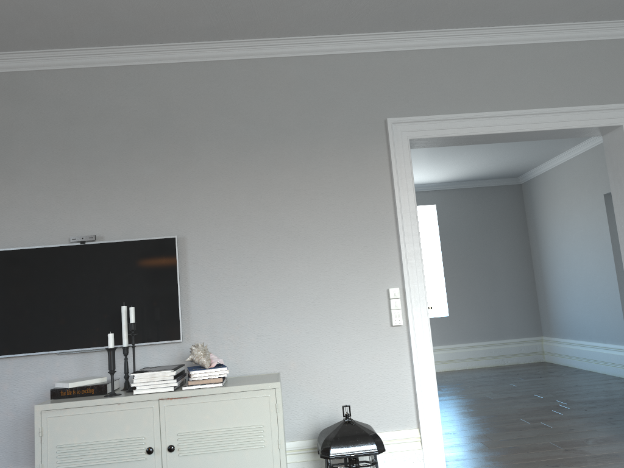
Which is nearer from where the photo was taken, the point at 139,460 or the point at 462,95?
the point at 139,460

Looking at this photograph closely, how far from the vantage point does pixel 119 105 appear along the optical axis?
10.7 feet

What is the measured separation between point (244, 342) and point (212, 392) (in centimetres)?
57

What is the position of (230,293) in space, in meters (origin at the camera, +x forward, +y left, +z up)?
(3.15, 0.47, -0.37)

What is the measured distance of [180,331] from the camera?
10.1 feet

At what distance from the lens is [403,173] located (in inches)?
130

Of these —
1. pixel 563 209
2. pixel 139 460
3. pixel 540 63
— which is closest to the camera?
pixel 139 460

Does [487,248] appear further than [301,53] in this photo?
Yes

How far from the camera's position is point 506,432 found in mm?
4200

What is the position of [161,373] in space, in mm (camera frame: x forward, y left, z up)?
(2608, 728, -692)

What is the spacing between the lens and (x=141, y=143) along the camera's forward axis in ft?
10.7

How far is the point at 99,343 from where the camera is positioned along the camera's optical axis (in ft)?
9.96

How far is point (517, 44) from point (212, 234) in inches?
89.8

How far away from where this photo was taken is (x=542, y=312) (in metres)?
7.89

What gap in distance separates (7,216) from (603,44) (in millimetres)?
3856

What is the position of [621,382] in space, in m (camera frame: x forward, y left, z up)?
(5.81, -3.32, -1.63)

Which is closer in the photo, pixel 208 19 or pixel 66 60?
pixel 208 19

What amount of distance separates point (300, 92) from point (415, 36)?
0.81 metres

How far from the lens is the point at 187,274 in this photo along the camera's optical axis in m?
3.16

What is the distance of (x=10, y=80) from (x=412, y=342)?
2856mm

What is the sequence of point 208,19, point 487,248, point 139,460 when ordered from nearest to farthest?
1. point 139,460
2. point 208,19
3. point 487,248

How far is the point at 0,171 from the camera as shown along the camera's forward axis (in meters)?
3.18

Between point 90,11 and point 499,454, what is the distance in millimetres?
3709
